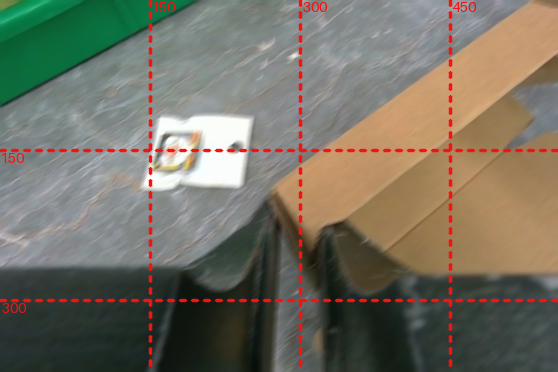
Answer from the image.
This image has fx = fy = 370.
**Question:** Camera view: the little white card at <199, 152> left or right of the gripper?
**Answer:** I'd say left.

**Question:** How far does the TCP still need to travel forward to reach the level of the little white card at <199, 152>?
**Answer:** Close to 2.8 in.

